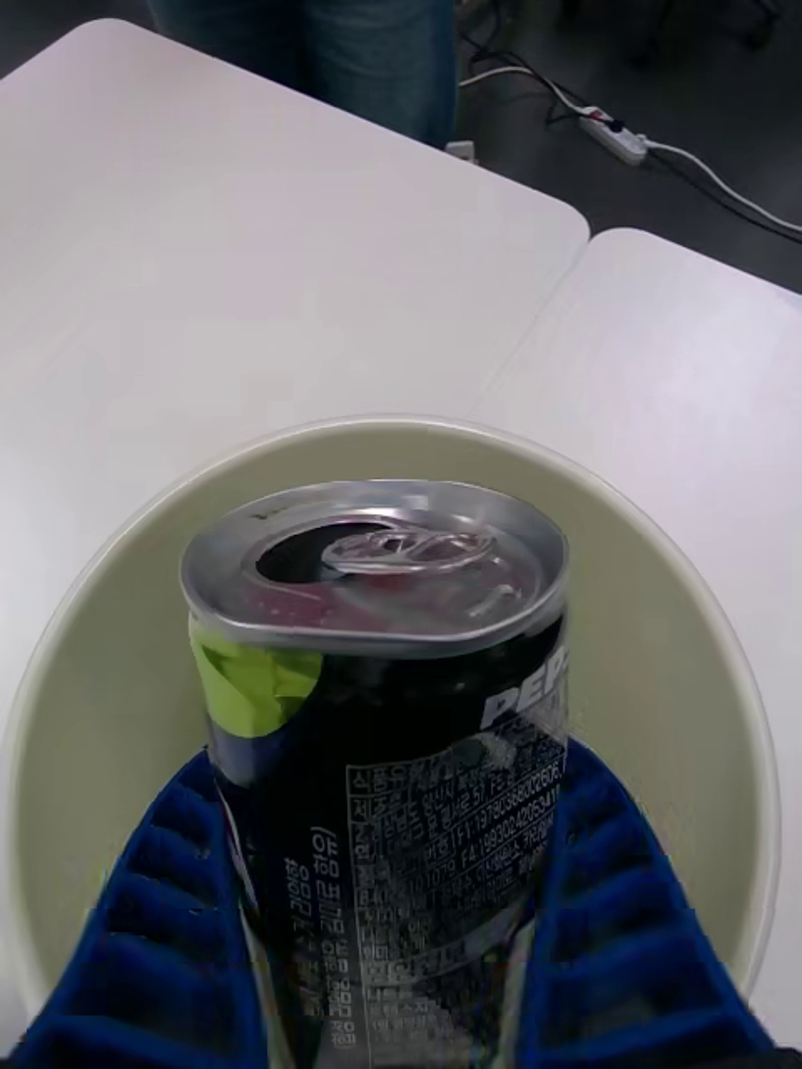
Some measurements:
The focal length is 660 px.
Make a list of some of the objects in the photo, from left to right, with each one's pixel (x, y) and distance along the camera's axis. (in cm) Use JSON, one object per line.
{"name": "beige round bin", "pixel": [107, 709], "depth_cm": 21.2}
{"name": "white power strip", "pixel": [600, 126], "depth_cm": 186.2}

